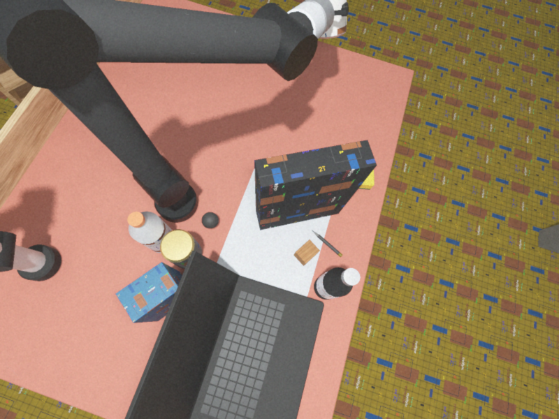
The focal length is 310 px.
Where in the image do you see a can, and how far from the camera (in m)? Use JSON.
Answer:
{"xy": [179, 247], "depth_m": 0.674}

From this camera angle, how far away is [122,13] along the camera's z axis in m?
0.33

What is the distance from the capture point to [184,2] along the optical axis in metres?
1.05

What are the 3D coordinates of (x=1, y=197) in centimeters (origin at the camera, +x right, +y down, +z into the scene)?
(-69.7, -3.1, 77.7)

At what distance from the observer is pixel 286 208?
0.69 meters

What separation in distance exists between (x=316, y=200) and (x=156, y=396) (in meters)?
0.48

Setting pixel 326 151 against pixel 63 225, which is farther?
pixel 63 225

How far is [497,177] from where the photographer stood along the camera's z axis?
173.8cm

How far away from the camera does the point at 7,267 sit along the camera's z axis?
597 millimetres

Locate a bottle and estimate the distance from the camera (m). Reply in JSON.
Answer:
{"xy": [147, 229], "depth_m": 0.641}

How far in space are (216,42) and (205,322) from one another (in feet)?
1.72

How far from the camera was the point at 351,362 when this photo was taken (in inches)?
54.49

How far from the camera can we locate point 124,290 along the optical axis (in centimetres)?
59.7

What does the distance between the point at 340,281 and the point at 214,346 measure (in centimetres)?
33.6

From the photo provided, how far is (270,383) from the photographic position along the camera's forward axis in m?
0.69

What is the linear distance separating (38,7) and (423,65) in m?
2.17

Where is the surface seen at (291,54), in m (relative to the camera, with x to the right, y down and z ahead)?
(0.017, -0.235, 0.470)

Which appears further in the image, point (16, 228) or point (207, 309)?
point (16, 228)

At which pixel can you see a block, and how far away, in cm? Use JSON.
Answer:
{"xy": [306, 252], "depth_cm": 75.5}

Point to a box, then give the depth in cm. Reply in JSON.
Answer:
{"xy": [150, 294], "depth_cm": 59.8}

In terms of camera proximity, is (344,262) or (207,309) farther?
(344,262)
